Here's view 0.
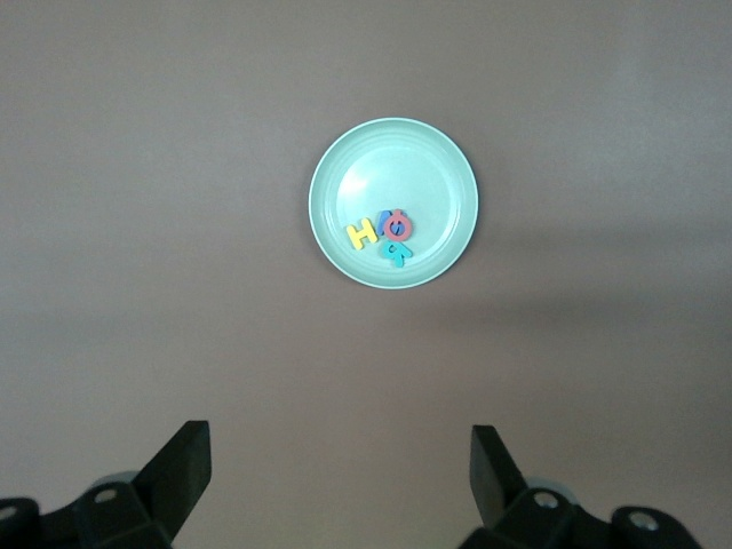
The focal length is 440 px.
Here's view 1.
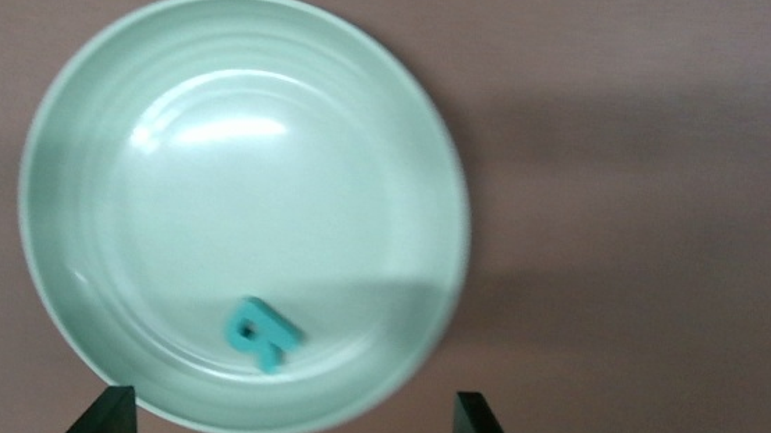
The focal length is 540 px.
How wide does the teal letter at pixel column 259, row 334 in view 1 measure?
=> ~33 mm.
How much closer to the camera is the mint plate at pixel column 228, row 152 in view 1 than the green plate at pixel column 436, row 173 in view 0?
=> 280 mm.
